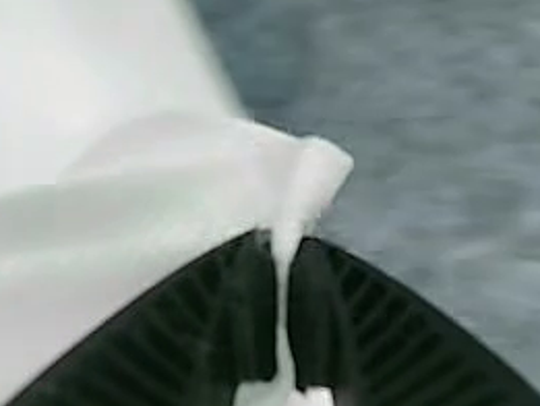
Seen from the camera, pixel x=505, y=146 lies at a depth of 16.1 centimeters.
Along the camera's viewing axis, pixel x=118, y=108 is 15.1 centimeters out.
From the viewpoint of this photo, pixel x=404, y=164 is 16.3 centimeters away.
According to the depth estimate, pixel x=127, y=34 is 15.1 centimeters from the camera.
